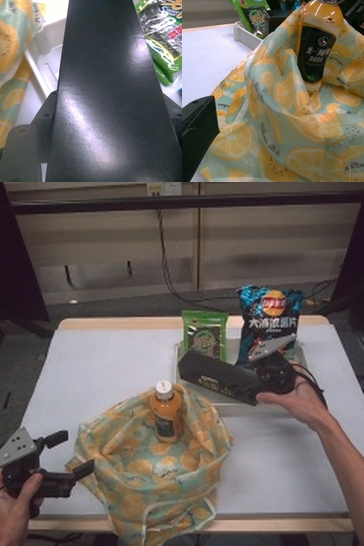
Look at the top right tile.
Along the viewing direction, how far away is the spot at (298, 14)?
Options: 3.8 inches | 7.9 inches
7.9 inches

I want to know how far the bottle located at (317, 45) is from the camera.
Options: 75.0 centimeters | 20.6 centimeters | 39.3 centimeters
20.6 centimeters

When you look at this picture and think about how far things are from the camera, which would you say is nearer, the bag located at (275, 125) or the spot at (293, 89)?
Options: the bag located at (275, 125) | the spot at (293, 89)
the bag located at (275, 125)

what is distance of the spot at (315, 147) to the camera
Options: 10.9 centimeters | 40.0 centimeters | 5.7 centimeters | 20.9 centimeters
10.9 centimeters

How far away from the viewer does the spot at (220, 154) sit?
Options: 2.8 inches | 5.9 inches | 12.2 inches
5.9 inches

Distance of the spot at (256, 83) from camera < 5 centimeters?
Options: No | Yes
No

